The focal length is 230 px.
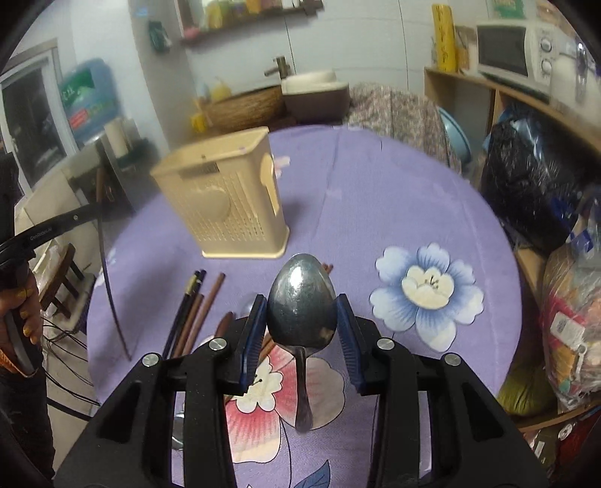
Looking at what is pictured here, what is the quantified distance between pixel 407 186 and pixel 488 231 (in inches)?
6.47

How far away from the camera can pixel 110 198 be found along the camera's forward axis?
815mm

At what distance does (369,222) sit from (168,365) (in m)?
0.31

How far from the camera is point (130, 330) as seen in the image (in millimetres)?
251

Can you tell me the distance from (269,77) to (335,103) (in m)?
0.58

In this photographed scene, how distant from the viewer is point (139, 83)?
66.2cm

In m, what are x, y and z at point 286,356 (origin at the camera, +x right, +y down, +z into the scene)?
(-0.014, 0.114, 0.211)

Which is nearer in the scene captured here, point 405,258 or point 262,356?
point 262,356

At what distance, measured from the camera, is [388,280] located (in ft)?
0.83

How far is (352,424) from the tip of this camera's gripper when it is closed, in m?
0.13

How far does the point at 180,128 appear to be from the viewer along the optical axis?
96.5 centimetres

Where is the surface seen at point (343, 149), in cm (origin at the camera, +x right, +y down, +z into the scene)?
(9.8, -21.4, 50.2)

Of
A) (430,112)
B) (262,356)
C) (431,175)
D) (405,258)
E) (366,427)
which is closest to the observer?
(366,427)

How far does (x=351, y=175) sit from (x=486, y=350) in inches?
14.31

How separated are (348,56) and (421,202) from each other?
103.0cm

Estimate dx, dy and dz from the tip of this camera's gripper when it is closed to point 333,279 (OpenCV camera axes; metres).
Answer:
(0.037, 0.007, 0.140)

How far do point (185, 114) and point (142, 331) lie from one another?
1.17m

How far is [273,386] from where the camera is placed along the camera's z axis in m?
0.19

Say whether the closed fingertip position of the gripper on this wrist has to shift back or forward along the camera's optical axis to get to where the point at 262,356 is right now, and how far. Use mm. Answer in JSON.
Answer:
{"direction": "forward", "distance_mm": 83}

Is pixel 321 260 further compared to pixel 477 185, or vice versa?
pixel 477 185

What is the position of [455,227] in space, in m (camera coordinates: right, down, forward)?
(0.226, -0.022, 0.285)

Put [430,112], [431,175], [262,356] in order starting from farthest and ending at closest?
[430,112] → [431,175] → [262,356]

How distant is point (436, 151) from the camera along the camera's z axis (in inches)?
28.66

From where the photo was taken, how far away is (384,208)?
13.38 inches

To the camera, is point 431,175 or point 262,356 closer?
point 262,356

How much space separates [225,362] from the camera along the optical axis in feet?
0.23

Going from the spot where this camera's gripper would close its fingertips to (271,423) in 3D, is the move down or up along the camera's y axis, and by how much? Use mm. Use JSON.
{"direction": "down", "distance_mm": 130}
